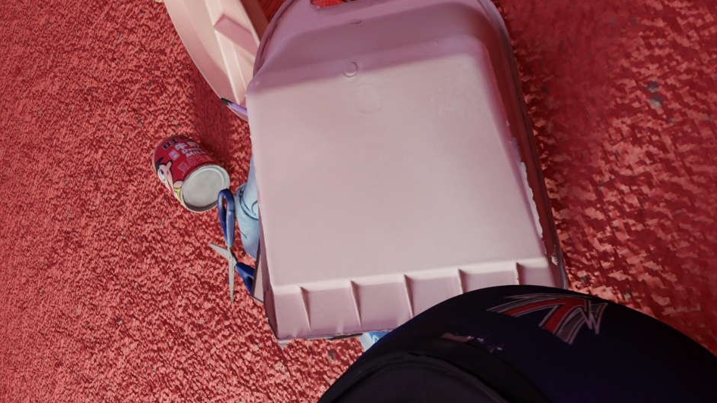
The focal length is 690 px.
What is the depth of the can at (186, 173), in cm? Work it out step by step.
Edge pixels: (156, 145), (216, 204)
Real size ≈ 10.4 cm
Size in the image = √((216 - 156)² + (204 - 145)²) = 84 px
Depth = focal length · real size / size in the image = 690 · 10.4 / 84 = 85.4 cm
